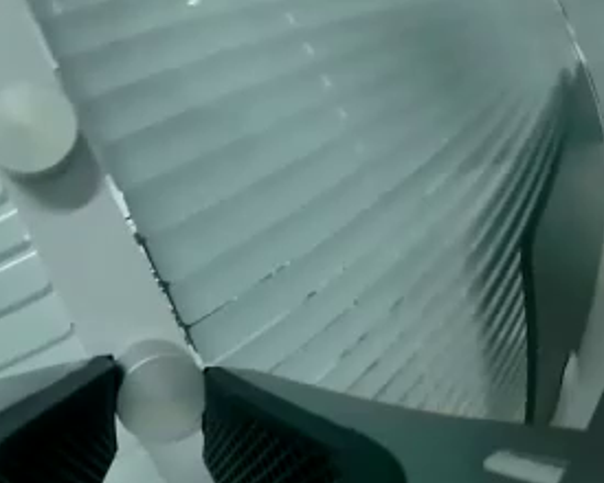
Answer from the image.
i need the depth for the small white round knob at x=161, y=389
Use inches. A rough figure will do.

4in

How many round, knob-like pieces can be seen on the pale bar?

Two.

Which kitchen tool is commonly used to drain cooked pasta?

A colander.

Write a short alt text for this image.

A robot gripper faces a pale bar in front of curved, slatted surfaces.

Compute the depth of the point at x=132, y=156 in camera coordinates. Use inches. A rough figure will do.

4in

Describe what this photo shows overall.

A pale, flat bar with round, knob-like pieces on it runs down the left side, in front of a surface of long, pale slats or ridges that curve towards the right. Dark, textured gripper fingers reach in at the bottom, and the whole picture has a greenish tint.

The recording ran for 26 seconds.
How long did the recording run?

26 seconds.

